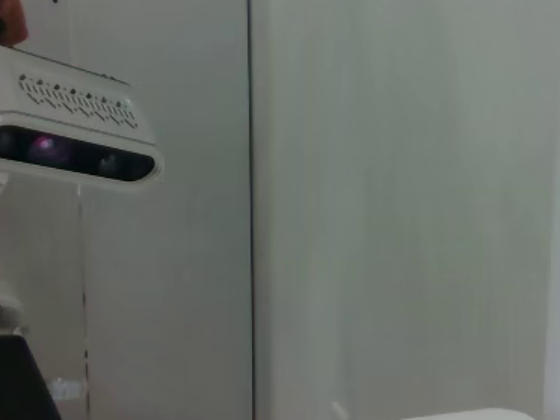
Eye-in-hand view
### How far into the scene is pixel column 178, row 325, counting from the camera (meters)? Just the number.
1.82

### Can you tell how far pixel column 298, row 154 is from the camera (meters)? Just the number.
1.62

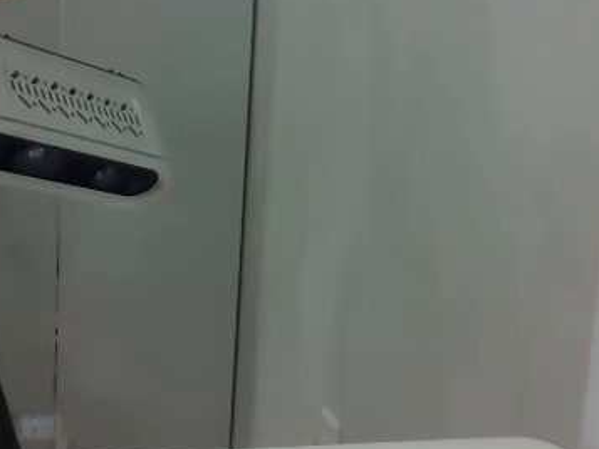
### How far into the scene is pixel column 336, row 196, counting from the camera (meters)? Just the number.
1.49

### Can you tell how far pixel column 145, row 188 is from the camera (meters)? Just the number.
0.37

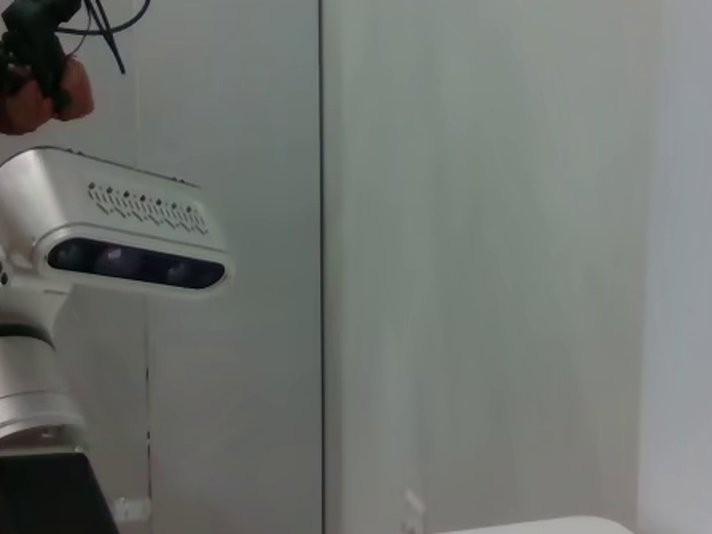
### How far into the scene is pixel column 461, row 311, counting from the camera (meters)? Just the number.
1.35

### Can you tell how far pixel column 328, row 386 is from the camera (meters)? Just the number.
1.83

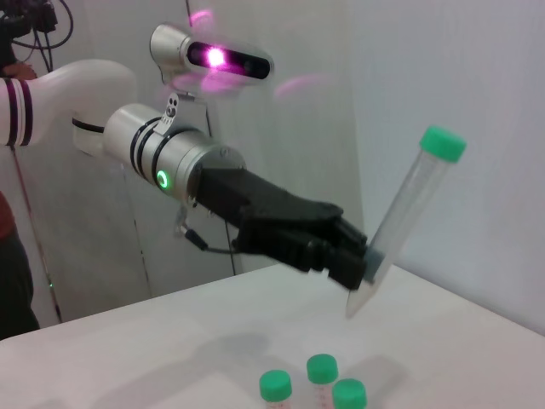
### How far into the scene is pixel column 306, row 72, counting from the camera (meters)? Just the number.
1.27

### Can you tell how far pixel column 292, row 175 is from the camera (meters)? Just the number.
1.44

